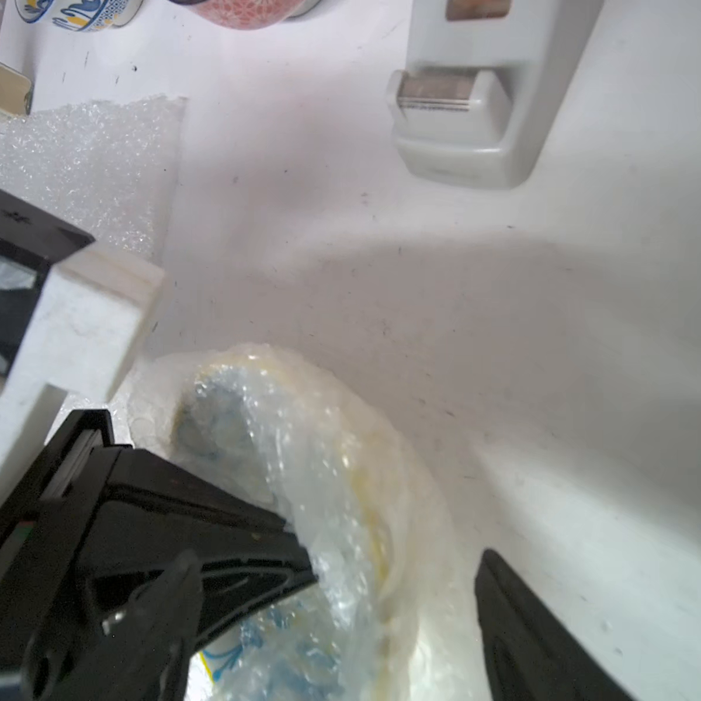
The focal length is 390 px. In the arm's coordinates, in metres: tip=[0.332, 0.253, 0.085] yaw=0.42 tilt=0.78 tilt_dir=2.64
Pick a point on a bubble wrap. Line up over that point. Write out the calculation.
Bubble wrap: at (86, 159)
Spot straight below the gripper: (433, 506)
Gap right in the image: about -0.284 m
Gap up in the image: about 0.221 m
Image right, in the arm's axes = (cos(yaw), sin(yaw)) = (cos(0.42), sin(0.42)) = (0.913, 0.408)
Image up, in the arm's axes = (-sin(yaw), cos(yaw)) = (-0.408, 0.913)
Move = gap right * image right + gap up * image up = -0.284 * (0.913, 0.408) + 0.221 * (-0.408, 0.913) = (-0.349, 0.086) m
Goal = tip + move = (0.332, 0.253) + (-0.349, 0.086) = (-0.017, 0.339) m
Length of the move = sqrt((-0.349)^2 + 0.086^2) = 0.359 m
Lined up to begin with (within 0.02 m)? 0.359 >= 0.02, so no
